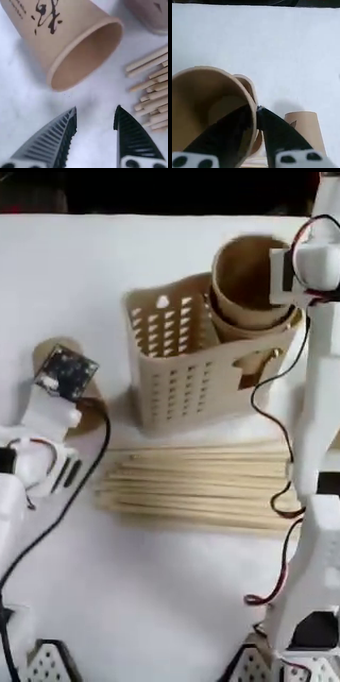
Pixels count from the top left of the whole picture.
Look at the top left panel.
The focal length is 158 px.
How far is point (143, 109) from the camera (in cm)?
15.0
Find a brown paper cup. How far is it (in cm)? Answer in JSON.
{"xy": [75, 45], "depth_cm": 8.8}
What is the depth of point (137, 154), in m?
0.08
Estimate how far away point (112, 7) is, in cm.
15.9
